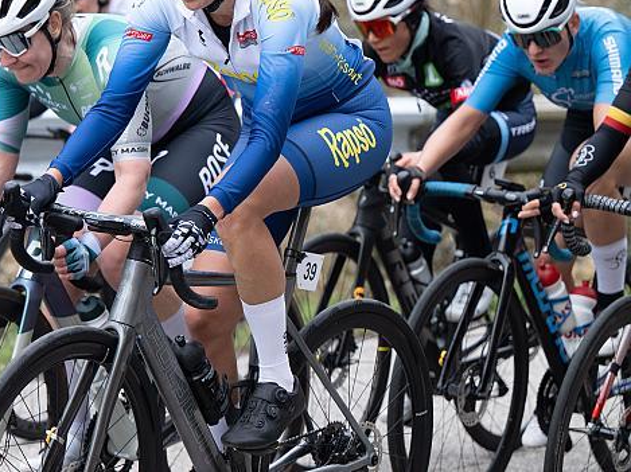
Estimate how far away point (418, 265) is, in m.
13.891
